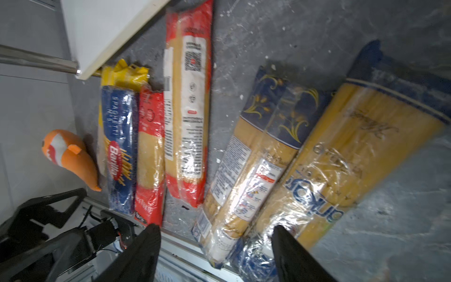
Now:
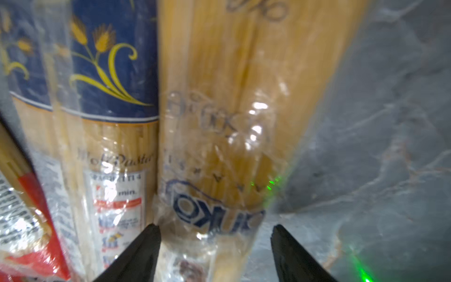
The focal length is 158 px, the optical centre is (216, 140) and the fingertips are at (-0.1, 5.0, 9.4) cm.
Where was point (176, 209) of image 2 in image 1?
[294, 193]
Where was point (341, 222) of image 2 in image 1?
[392, 254]
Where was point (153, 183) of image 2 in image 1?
[280, 177]
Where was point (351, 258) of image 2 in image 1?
out of view
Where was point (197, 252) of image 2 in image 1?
[297, 218]
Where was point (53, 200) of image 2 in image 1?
[232, 164]
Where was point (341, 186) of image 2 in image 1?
[398, 228]
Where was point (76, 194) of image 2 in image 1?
[249, 165]
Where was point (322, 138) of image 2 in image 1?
[390, 192]
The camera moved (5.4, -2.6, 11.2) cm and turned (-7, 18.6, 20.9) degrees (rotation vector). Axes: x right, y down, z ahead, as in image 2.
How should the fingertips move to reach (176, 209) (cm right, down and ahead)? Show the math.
Match in image 1: (294, 193)
Lens distortion: small
With the camera's turn undone = (294, 193) rotated by (7, -18.6, -20.9) degrees = (246, 150)
Disparity in x = 246 - 176 = 70 px
Pixels from centre = 246 - 216 = 30 px
Depth = (focal length · move right - pixels from centre · move ahead) / disparity = (158 · 5.4 - 30 · 11.2) / 70 = (853.2 - 336) / 70 = 517.2 / 70 = 7.4 cm
Right of the camera ≈ -1.8 cm
Down from the camera ≈ 3.0 cm
Offset = (right, down, depth) - fingertips = (-1.8, 3.0, 7.4) - (-0.1, 5.0, 9.4) = (-1.7, -2.0, -2.0) cm
Between the fingers? no
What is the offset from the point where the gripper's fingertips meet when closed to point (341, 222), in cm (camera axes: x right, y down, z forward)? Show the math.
Match in image 1: (392, 254)
Lens distortion: small, but non-square pixels can throw off triangulation
Depth ≈ 10.1 cm
Right of the camera ≈ 8.1 cm
Down from the camera ≈ 4.9 cm
Offset = (right, down, depth) - fingertips = (8.1, 4.9, 10.1) - (-0.1, 5.0, 9.4) = (8.2, -0.1, 0.7) cm
Between the fingers? no
